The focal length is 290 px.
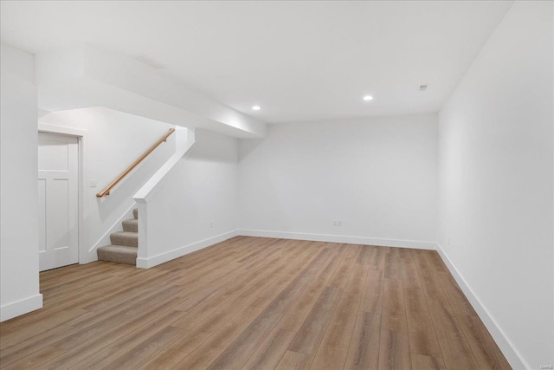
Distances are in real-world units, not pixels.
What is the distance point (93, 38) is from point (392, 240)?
5464 millimetres

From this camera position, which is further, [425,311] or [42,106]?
[42,106]

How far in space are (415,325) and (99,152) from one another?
5031mm

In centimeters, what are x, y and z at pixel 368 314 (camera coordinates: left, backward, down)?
(-87, -278, 123)

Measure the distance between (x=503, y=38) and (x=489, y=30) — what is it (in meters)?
0.28

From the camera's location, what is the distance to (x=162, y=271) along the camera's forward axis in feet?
13.3

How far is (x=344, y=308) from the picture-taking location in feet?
9.57

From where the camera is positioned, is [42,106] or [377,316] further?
[42,106]

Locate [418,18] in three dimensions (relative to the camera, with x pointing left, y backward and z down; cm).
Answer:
(-110, -226, -129)

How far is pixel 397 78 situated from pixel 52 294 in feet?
15.5

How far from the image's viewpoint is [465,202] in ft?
10.6

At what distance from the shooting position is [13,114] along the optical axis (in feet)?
8.90

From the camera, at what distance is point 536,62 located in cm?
167

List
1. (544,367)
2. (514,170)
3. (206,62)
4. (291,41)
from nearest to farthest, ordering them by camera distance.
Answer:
1. (544,367)
2. (514,170)
3. (291,41)
4. (206,62)

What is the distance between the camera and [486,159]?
2508 mm

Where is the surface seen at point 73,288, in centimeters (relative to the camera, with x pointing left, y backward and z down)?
(240, -343, 122)

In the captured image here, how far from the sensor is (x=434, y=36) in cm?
254

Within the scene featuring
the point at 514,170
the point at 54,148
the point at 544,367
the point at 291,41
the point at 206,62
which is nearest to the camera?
the point at 544,367

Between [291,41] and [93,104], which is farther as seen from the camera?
[93,104]

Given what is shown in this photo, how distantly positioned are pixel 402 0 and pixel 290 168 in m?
4.49

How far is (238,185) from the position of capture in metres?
6.81

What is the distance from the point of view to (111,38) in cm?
257

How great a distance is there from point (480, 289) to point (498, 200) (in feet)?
3.16
